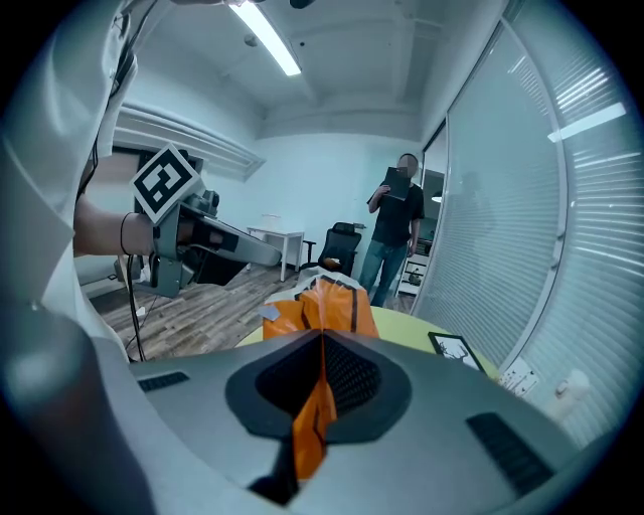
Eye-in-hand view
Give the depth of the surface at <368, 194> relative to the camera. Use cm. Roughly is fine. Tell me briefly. The range from the camera to the surface at <368, 194> is 212 cm.
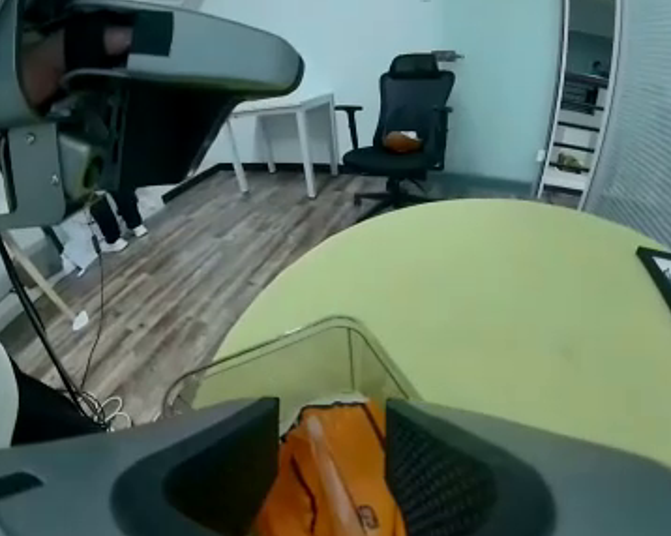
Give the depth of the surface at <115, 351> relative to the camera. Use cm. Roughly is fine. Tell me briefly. The range from the camera to the surface at <115, 351> is 119 cm.
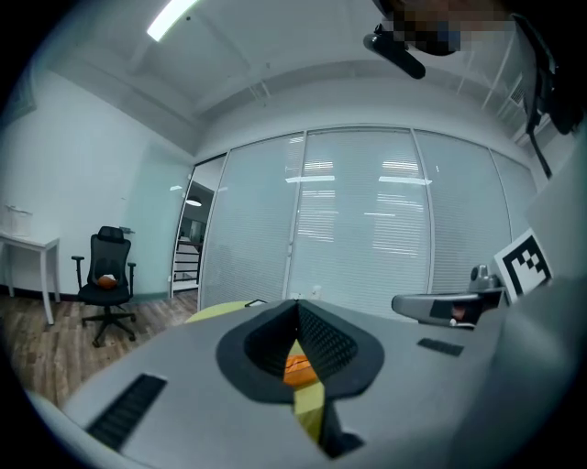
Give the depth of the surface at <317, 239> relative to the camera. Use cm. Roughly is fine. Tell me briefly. The range from the camera to the surface at <317, 239> is 106 cm.
